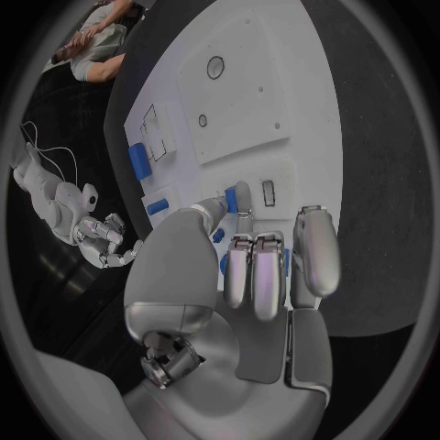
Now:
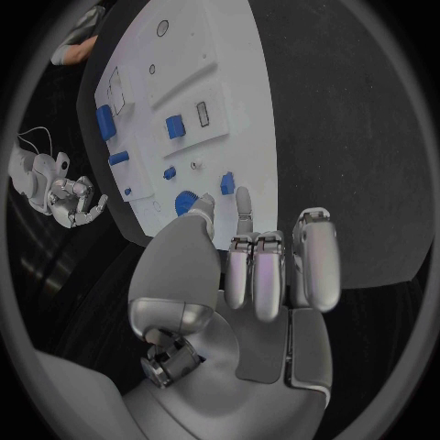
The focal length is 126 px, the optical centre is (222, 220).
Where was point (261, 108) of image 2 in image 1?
[330, 198]
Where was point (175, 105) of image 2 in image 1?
[234, 173]
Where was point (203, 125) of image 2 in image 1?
[267, 204]
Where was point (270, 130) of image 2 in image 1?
[334, 220]
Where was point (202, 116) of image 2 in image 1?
[267, 195]
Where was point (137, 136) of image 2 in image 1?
[180, 186]
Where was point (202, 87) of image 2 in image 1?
[270, 163]
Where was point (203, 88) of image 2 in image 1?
[273, 165]
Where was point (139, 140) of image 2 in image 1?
[182, 192]
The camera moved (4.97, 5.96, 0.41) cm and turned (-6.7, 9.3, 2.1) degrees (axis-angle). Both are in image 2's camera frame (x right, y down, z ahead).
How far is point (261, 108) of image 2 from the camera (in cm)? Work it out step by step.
Match in image 1: (330, 198)
Lens distortion: too large to triangulate
Depth by eye ≈ 10.7 cm
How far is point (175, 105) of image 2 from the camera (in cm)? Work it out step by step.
Match in image 1: (234, 173)
Lens distortion: too large to triangulate
Depth by eye ≈ 12.9 cm
